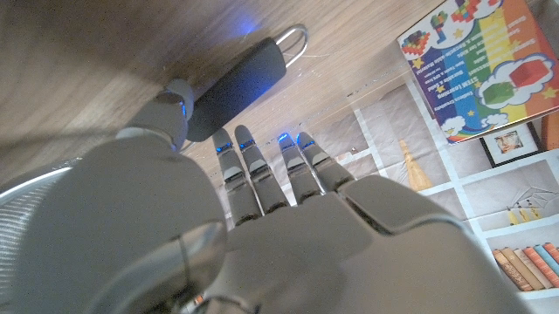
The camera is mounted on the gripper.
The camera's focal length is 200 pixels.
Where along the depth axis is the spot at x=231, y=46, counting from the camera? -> 0.119 m
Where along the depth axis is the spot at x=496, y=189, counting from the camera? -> 0.514 m
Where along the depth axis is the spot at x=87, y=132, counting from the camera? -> 0.131 m
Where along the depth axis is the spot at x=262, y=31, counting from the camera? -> 0.120 m
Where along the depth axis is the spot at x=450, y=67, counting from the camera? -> 0.203 m
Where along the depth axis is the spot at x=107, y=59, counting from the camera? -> 0.091 m
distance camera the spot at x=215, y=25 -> 0.101 m
